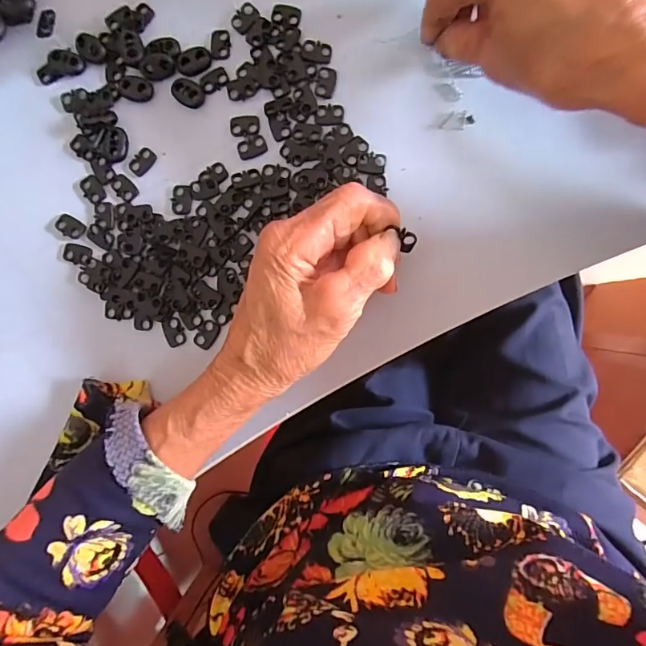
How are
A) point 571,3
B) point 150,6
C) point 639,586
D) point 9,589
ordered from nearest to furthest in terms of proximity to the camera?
point 571,3
point 9,589
point 639,586
point 150,6

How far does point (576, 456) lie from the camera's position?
391 millimetres

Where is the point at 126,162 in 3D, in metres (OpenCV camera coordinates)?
(-0.126, -0.103, 0.290)

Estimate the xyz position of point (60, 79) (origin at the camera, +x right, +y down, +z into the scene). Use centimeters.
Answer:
(-17.1, -15.8, 29.5)

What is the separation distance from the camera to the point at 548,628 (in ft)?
0.80

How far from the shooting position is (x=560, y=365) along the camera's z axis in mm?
399

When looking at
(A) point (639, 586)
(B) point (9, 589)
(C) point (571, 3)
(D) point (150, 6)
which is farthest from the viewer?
(D) point (150, 6)

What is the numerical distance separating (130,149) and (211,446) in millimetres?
194

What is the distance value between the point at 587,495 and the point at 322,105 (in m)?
0.36

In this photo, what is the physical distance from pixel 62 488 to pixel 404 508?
0.21m

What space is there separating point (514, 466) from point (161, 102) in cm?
37.8

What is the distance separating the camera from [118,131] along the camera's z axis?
288 mm

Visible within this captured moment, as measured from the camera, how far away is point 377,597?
27.0cm

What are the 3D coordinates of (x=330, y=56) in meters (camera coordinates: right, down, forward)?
(0.005, -0.164, 0.279)

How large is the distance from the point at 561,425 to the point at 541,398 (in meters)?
0.03

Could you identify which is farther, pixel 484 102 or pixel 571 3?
pixel 484 102

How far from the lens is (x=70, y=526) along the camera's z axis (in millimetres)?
233

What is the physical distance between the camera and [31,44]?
29.0 centimetres

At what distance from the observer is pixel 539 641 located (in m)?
0.24

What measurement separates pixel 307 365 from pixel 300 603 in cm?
14.4

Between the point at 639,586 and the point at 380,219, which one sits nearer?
the point at 380,219

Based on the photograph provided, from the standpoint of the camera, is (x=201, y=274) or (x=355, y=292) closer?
(x=355, y=292)

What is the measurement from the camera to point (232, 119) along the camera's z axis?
0.935 feet
